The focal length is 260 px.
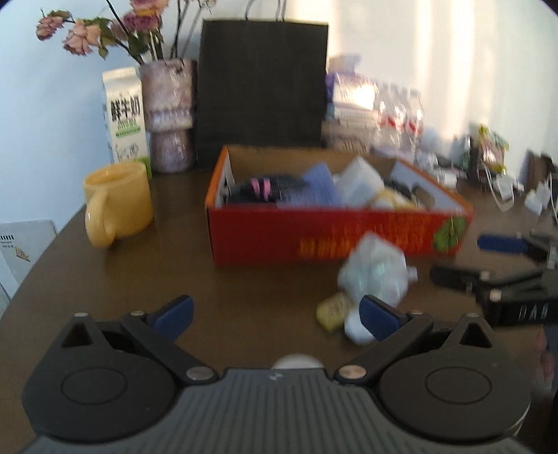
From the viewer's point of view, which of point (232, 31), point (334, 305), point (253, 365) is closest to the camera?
point (253, 365)

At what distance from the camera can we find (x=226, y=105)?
0.465m

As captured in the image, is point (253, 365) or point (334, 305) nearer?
point (253, 365)

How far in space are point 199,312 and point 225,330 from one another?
3.1 centimetres

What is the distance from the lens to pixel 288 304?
23.1 cm

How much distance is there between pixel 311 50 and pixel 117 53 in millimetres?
461

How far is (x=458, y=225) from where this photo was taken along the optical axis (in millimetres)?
274

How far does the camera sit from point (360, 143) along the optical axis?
1.741ft

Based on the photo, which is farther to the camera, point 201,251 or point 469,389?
point 201,251

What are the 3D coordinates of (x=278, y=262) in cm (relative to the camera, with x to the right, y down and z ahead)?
(0.2, 3.1, 27.3)

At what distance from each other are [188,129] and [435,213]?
477 mm

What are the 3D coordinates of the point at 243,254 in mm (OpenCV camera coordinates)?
(-34, 22, 261)

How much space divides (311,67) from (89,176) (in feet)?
1.430

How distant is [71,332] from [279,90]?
509mm

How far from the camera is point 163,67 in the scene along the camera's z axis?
1.265ft

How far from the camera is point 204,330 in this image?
0.200m

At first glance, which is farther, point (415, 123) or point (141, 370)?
point (415, 123)

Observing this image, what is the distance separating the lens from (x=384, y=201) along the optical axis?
0.990ft

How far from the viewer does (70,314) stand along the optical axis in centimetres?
18.9

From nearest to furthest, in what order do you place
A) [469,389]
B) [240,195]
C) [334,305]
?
[469,389] < [334,305] < [240,195]

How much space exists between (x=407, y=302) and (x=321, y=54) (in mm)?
460

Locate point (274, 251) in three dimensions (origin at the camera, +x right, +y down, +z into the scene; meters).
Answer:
(-0.003, 0.019, 0.262)

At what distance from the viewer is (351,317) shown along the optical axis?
0.200 meters
